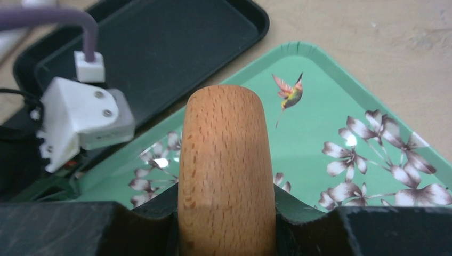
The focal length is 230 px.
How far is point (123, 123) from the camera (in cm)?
17.9
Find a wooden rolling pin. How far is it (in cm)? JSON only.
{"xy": [226, 196], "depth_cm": 6.9}
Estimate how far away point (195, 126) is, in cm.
8.1
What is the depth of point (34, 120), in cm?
18.8
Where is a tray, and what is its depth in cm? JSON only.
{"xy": [319, 144], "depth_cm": 27.1}
